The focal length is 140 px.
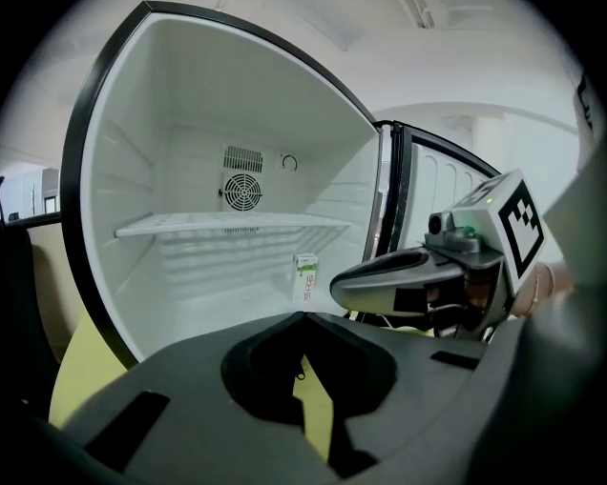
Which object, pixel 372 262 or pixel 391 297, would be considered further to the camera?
pixel 372 262

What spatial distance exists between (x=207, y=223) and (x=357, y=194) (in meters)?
0.28

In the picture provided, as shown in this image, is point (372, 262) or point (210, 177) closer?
point (372, 262)

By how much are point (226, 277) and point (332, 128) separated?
40.1 cm

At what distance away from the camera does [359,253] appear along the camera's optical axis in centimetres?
30.0

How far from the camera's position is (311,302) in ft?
1.14

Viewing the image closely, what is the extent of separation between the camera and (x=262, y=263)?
37.7 centimetres

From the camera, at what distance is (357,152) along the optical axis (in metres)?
0.27

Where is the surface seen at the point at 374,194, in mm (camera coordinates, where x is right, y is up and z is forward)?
(144, 97, 266)

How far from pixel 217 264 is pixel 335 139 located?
0.39 metres

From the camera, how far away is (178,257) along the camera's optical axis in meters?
0.24

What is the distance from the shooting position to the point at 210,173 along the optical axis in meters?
0.24

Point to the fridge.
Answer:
(122, 151)

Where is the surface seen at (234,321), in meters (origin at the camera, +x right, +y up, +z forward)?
(-0.139, -0.160, 0.253)

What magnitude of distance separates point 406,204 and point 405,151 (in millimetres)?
100

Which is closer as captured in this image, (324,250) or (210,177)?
(210,177)

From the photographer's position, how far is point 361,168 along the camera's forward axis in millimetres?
269

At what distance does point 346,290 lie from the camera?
108 mm

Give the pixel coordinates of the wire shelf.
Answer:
(232, 224)

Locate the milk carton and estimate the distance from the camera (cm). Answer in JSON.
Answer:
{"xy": [305, 278], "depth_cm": 32.8}
